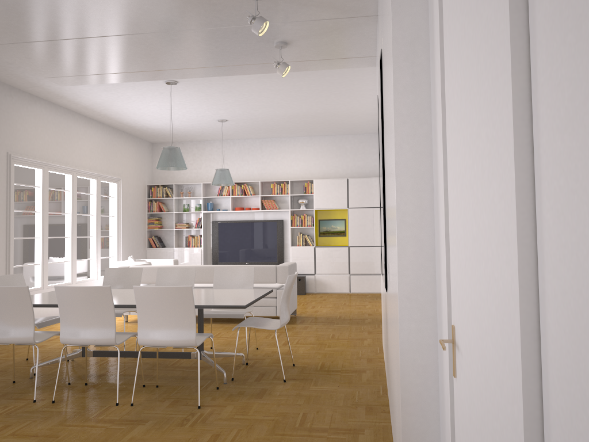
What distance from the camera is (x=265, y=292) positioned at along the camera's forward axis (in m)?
5.15

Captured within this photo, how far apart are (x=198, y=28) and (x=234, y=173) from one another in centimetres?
693

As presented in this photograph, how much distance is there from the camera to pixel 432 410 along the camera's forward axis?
2.19 meters

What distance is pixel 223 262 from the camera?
11.6 meters

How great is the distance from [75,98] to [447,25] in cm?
772

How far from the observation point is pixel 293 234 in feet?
37.7

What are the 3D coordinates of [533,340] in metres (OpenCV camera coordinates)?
(0.40, 0.22, 0.85)

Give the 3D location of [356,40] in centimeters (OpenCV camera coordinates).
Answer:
(66, -178, 536)

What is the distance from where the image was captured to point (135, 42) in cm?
533

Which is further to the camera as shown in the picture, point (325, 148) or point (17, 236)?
point (325, 148)

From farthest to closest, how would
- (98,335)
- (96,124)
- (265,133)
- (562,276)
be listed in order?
(265,133) > (96,124) > (98,335) > (562,276)

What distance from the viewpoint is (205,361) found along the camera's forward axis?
4.77 m

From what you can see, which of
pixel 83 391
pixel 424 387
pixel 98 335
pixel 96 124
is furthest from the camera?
pixel 96 124

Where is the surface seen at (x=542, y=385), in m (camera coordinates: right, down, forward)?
(0.41, 0.29, 0.85)

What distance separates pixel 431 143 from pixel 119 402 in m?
3.23

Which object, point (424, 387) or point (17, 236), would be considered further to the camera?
point (17, 236)

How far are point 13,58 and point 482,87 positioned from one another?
6008mm

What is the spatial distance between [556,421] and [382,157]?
318 cm

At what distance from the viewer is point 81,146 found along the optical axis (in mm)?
9148

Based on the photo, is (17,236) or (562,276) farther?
(17,236)

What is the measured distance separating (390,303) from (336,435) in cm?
94

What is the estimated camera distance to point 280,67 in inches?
210

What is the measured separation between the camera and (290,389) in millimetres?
4294
